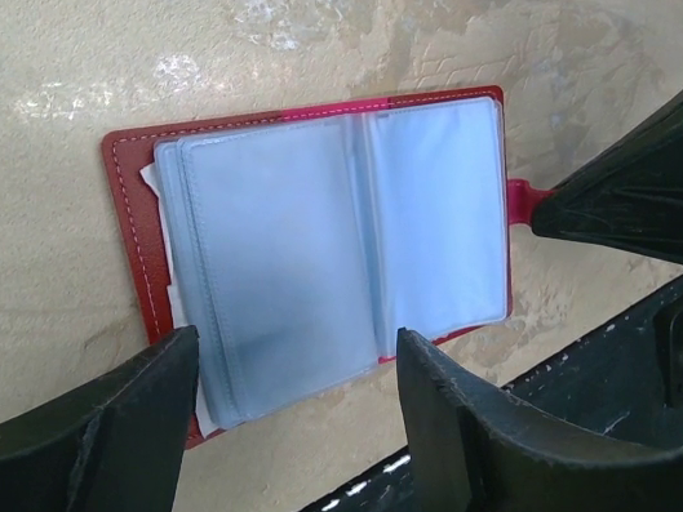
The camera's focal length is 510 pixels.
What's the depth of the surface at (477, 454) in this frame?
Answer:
about 3.0 in
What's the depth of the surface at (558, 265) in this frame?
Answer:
about 10.4 in
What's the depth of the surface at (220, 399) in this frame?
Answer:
about 6.4 in
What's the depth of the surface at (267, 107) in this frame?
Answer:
about 6.6 in
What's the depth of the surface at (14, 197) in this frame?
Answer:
about 5.2 in
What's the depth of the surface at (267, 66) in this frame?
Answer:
about 6.5 in
